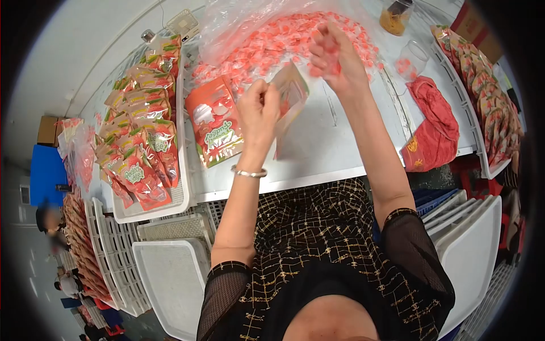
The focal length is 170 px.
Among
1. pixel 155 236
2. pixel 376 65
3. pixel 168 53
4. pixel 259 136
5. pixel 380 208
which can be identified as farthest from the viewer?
pixel 155 236

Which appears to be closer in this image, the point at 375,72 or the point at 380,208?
the point at 380,208

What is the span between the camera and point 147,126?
41.5 cm

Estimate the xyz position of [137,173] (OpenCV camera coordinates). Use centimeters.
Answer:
(-40.1, -0.7, 43.8)

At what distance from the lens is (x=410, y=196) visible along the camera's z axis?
0.24 m

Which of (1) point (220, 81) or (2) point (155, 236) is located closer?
(1) point (220, 81)

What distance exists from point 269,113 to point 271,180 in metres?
0.25

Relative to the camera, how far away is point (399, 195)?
238mm

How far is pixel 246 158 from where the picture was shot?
25.2 centimetres

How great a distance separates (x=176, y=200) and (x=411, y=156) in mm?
718

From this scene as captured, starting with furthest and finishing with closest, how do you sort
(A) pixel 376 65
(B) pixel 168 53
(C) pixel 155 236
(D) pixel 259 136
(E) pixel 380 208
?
1. (C) pixel 155 236
2. (B) pixel 168 53
3. (A) pixel 376 65
4. (E) pixel 380 208
5. (D) pixel 259 136

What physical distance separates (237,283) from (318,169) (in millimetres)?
330

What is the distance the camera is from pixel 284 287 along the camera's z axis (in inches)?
7.96

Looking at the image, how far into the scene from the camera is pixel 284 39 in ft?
1.41

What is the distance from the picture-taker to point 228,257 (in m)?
0.27

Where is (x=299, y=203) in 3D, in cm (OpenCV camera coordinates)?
(11.5, 9.2, 57.8)

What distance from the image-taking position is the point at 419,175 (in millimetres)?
864

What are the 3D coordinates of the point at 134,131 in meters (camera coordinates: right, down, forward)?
(-0.394, -0.133, 0.400)

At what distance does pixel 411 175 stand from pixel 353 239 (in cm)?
106.4

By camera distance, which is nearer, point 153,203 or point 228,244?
point 228,244

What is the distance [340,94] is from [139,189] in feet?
1.97

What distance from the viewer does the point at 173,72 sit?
1.580 feet

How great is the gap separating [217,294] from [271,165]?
341mm
